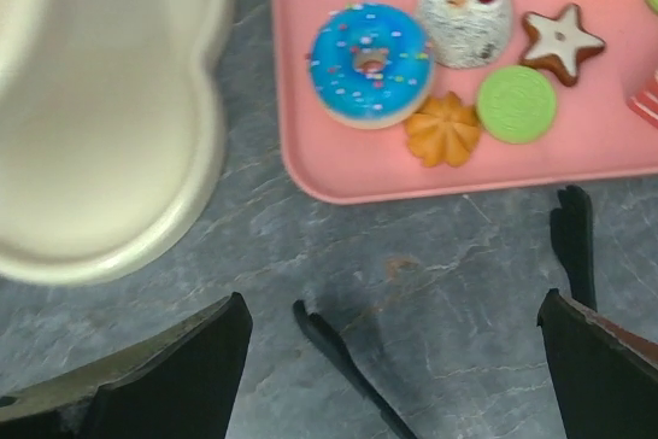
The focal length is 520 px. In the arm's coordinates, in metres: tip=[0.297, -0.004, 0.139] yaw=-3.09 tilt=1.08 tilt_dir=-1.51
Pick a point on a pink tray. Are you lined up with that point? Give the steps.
Pink tray: pixel (354, 167)
Spot straight below the gripper: (402, 326)
Offset right in the image: about -0.027 m
Offset up in the image: about 0.087 m
Image right, in the arm's axes = (cos(yaw), sin(yaw)) = (cos(-3.09), sin(-3.09)) = (-0.999, -0.052)
Image up, in the arm's axes = (-sin(yaw), cos(yaw)) = (0.052, -0.999)
Move = offset right * image right + offset up * image up = -0.027 * (-0.999, -0.052) + 0.087 * (0.052, -0.999) = (0.031, -0.086) m
Goal = tip + move = (0.297, -0.004) + (0.031, -0.086) = (0.328, -0.090) m
Distance to move = sqrt(0.031^2 + (-0.086)^2) = 0.091 m
Lined up (within 0.02 m)? 0.091 >= 0.02, so no
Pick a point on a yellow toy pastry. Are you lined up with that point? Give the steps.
Yellow toy pastry: pixel (442, 126)
Spot straight below the gripper: (402, 326)
Offset right in the image: about 0.022 m
Offset up in the image: about 0.106 m
Image right, in the arm's axes = (cos(yaw), sin(yaw)) = (cos(-3.09), sin(-3.09)) = (-0.999, -0.052)
Image up, in the arm's axes = (-sin(yaw), cos(yaw)) = (0.052, -0.999)
Move = offset right * image right + offset up * image up = 0.022 * (-0.999, -0.052) + 0.106 * (0.052, -0.999) = (-0.016, -0.107) m
Goal = tip + move = (0.297, -0.004) + (-0.016, -0.107) = (0.281, -0.111) m
Distance to move = sqrt((-0.016)^2 + (-0.107)^2) = 0.108 m
Lined up (within 0.02 m)? 0.108 >= 0.02, so no
